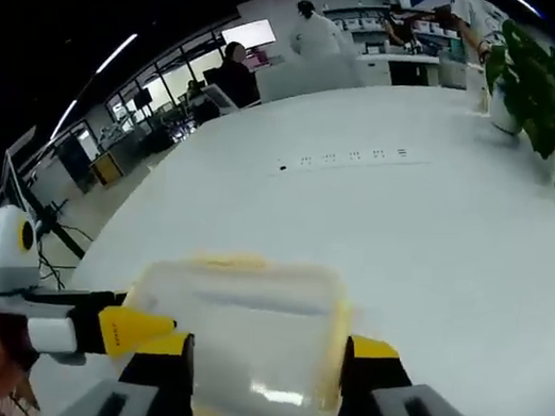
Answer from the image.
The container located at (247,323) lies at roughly 6.6 inches from the camera.
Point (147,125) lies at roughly 154.3 inches from the camera.
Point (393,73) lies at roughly 86.6 inches from the camera.
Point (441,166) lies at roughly 11.0 inches from the camera.
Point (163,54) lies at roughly 142.8 inches from the camera.
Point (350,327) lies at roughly 6.3 inches from the camera.
